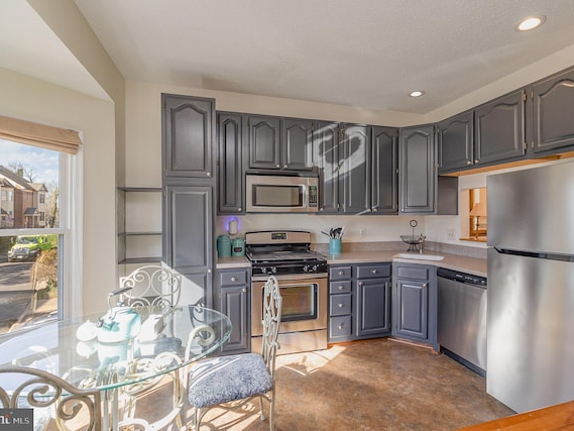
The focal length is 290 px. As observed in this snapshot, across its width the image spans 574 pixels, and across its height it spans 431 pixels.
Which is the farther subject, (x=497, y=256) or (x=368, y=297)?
(x=368, y=297)

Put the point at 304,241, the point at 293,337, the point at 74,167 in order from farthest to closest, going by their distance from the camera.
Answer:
the point at 304,241
the point at 293,337
the point at 74,167

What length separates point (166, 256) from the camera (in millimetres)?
2650

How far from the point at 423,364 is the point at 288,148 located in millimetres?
2510

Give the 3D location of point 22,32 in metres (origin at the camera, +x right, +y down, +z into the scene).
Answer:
(-1.47, -1.02, 1.62)

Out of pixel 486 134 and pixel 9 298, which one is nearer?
pixel 9 298

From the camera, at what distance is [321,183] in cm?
330

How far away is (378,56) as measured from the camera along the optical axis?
2492mm

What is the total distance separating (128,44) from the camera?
233 cm

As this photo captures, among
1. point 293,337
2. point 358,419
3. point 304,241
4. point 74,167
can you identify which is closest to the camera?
point 358,419

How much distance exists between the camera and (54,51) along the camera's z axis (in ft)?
5.94

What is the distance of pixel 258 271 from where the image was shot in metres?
2.84

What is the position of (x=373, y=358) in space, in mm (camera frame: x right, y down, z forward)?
(845, 1396, 2839)

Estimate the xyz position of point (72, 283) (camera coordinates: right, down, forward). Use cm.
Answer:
(-181, 57, 246)

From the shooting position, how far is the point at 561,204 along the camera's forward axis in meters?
1.71

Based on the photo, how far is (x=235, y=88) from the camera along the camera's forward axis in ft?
10.4

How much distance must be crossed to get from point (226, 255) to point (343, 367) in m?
1.58

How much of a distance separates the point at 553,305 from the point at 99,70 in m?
3.53

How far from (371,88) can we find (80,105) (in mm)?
2782

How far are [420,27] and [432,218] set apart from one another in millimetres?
2387

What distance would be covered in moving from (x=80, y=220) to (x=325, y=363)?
253cm

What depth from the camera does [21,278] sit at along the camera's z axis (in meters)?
2.14
